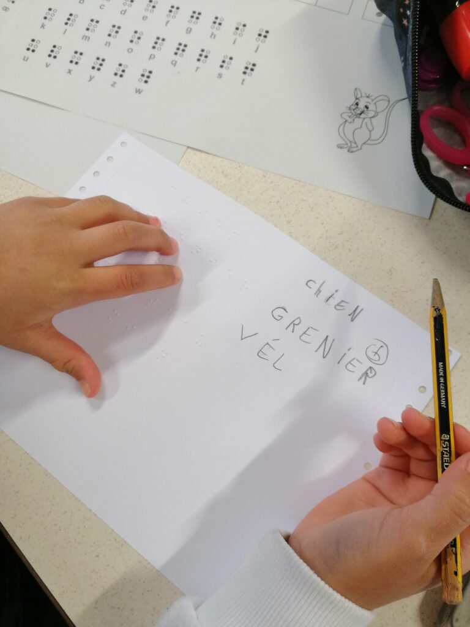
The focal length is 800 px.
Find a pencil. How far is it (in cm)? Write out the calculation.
Position in the image: (444, 434)
Edge pixels: (437, 281), (454, 604)
Apparent size = sqrt((454 - 437)^2 + (604 - 281)^2) = 323 px
Actual size: about 16.5 cm
Distance from the camera = focal length * actual size / apparent size = 800 * 16.5 / 323 = 40.9 cm
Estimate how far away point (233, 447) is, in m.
0.450
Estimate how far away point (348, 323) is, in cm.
46.5
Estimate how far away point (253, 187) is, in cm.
49.6
